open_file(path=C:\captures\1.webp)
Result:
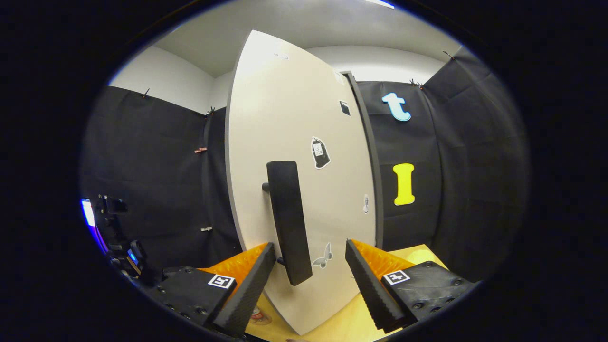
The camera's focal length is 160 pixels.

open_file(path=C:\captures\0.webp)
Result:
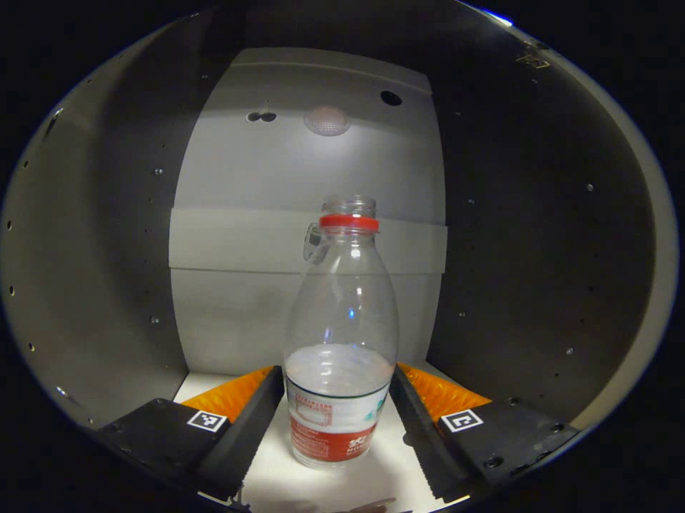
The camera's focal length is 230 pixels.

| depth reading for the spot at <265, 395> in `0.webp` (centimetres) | 9.7 |
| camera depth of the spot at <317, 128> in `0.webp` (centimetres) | 25.4 |
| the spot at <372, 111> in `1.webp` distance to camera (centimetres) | 89.0 |
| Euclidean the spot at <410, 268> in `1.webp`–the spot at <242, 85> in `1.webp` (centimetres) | 24.3 |
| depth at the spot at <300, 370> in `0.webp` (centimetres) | 10.0 |
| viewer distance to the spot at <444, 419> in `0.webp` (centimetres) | 6.5 |
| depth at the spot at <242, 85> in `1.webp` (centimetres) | 13.6 |
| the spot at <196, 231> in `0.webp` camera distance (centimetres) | 22.0 |
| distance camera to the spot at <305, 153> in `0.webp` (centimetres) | 25.1 |
